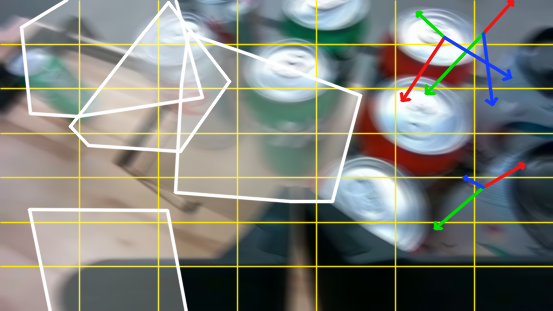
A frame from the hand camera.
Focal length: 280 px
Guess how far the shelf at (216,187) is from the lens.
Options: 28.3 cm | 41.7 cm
28.3 cm
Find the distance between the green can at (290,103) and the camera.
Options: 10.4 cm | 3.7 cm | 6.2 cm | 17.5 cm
17.5 cm
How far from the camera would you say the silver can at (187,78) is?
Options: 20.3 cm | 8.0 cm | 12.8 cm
20.3 cm
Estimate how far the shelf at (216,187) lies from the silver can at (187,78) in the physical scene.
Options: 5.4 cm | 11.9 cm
11.9 cm
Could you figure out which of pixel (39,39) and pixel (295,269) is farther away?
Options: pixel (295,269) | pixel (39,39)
pixel (39,39)
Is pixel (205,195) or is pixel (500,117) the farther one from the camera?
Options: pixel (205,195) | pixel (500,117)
pixel (205,195)
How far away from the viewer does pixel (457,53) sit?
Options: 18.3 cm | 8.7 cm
18.3 cm
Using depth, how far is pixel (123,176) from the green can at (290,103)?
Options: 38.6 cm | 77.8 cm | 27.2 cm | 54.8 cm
38.6 cm
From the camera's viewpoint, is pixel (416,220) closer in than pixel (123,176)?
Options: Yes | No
Yes
